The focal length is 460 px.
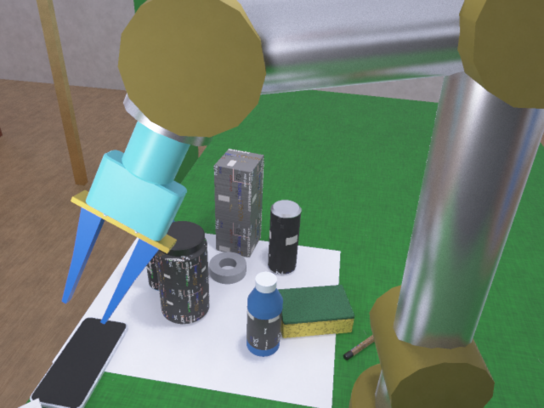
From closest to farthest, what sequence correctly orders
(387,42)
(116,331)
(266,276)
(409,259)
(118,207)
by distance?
(387,42) < (118,207) < (409,259) < (266,276) < (116,331)

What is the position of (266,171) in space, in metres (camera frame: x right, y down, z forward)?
(-0.014, -0.083, 1.183)

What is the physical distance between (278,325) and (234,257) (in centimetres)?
21.6

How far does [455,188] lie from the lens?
1.265 ft

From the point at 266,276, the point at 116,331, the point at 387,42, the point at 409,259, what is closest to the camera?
the point at 387,42

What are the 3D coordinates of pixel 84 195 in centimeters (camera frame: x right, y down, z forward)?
(-18.3, -0.8, 45.3)

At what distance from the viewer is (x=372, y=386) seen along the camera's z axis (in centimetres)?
62.0

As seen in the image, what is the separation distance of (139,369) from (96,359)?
0.064m

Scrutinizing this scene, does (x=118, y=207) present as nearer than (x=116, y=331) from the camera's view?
Yes

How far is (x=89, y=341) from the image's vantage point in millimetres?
695

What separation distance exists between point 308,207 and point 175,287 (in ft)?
1.431

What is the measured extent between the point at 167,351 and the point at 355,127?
0.973 metres

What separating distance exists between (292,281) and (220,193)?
20.6cm

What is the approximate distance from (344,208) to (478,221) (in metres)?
0.659

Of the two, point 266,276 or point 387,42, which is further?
point 266,276

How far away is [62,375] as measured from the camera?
0.643m

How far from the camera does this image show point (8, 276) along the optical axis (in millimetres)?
1868

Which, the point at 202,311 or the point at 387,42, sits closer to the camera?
the point at 387,42

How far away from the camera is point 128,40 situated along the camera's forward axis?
1.088ft

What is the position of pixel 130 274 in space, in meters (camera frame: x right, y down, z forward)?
(-0.142, 0.071, 0.467)

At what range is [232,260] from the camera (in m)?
0.856

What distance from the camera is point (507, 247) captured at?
953mm

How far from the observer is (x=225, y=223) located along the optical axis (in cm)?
86.2
